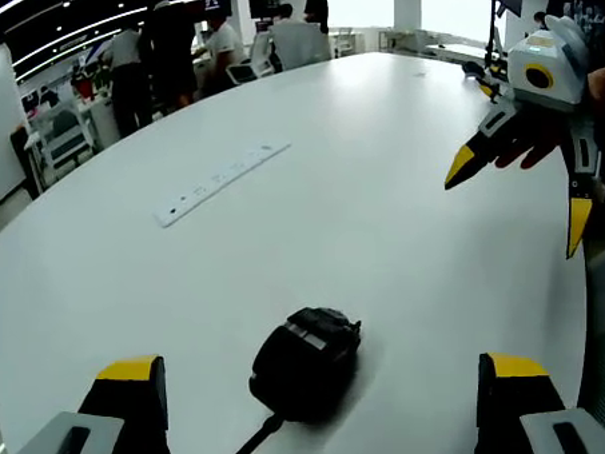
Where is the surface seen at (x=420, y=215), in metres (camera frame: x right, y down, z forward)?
(0.158, -0.015, 0.361)

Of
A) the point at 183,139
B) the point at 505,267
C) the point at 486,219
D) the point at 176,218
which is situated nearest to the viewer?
the point at 505,267

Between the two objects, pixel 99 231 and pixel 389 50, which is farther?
pixel 389 50

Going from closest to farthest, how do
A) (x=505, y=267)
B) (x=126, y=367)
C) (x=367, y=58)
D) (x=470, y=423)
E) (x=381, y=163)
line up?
(x=126, y=367)
(x=470, y=423)
(x=505, y=267)
(x=381, y=163)
(x=367, y=58)

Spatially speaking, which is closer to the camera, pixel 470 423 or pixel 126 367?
pixel 126 367

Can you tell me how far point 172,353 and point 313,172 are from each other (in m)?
0.344

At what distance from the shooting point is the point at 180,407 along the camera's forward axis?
0.206 metres

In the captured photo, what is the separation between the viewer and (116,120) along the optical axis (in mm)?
2308

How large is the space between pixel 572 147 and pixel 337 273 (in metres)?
0.273

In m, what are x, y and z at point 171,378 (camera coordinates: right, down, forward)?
(-0.132, 0.146, 0.228)

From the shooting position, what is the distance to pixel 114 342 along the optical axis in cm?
25.8

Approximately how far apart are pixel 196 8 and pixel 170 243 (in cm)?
360.4

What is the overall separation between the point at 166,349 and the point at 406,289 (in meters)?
0.262

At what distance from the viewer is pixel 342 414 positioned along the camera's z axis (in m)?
0.194

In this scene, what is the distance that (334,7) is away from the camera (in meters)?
4.425

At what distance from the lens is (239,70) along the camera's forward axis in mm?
2114

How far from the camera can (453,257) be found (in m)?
0.301

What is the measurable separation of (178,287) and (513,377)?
331 millimetres

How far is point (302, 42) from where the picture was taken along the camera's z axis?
4.932 ft

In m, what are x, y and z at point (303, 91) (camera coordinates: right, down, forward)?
(-0.005, -0.453, 0.876)

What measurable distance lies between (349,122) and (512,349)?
1.875ft

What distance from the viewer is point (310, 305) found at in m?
0.281

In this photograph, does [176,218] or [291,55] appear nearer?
[176,218]
